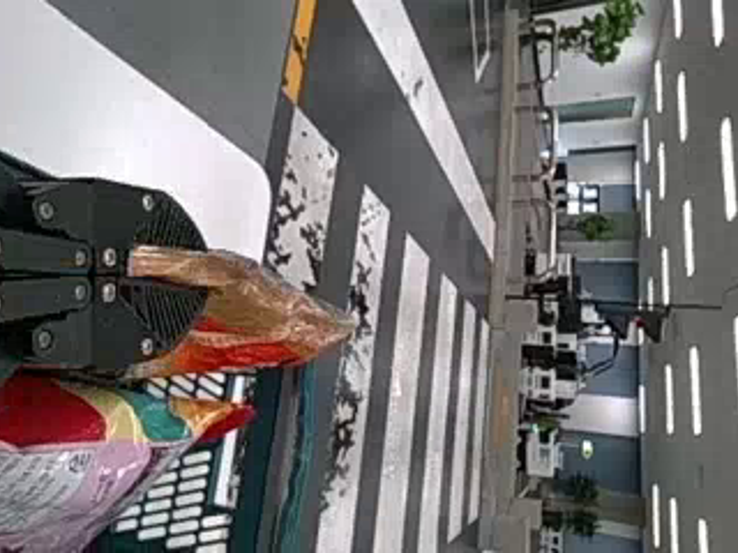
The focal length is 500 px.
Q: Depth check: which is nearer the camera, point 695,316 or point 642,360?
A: point 695,316
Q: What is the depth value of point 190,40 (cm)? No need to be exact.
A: 150 centimeters
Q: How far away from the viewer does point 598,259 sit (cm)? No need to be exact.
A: 1364 centimeters
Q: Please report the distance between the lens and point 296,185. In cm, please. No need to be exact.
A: 206 centimeters
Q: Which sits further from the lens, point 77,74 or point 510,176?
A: point 510,176
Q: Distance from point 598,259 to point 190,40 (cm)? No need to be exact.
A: 1391 centimeters
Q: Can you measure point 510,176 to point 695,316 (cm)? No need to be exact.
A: 360 centimeters
